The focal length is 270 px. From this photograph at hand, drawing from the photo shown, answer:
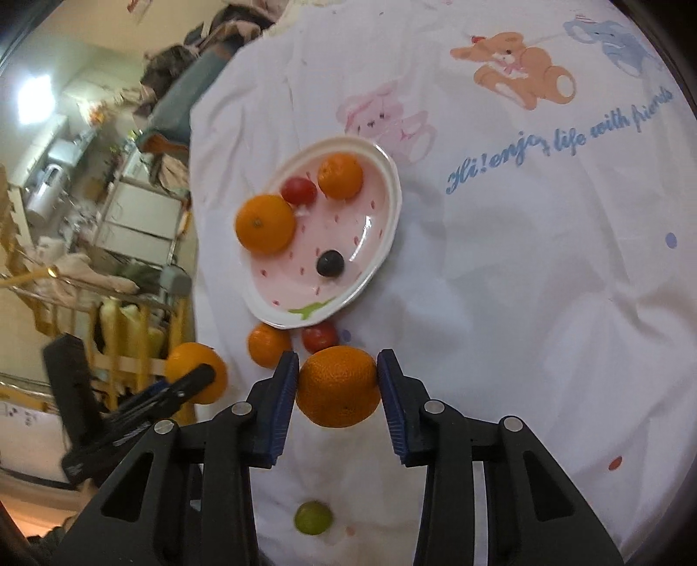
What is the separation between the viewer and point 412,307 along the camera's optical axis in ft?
0.59

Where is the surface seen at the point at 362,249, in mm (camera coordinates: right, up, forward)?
(21, 34, 225)

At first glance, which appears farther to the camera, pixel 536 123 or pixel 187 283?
pixel 187 283

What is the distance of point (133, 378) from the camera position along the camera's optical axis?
1.36 m

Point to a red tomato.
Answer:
(299, 190)

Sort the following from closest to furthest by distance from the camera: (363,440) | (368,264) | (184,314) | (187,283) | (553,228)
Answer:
(553,228) < (363,440) < (368,264) < (184,314) < (187,283)

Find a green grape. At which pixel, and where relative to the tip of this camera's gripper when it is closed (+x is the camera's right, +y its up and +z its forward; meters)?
[312,517], offset (-0.022, -0.146, 0.028)

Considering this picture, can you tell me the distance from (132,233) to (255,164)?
7.649 feet

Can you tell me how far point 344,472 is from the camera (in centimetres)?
17.5

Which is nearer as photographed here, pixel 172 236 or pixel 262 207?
pixel 262 207

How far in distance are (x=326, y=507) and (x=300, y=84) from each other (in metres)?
0.50

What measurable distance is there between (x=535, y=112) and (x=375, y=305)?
20.8 centimetres

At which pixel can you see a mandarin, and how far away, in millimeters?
[337, 387], 115 millimeters

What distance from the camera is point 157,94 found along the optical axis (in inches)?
20.54

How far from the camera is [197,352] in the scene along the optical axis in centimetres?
21.1

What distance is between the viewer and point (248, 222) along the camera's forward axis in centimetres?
25.1

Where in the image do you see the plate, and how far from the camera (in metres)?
(387, 218), 0.204 metres

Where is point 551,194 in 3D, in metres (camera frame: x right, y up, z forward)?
(0.133, 0.060, 0.120)

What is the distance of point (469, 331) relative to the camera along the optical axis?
147 millimetres

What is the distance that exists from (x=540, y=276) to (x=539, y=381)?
5.9 cm

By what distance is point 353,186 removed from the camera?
0.751 feet
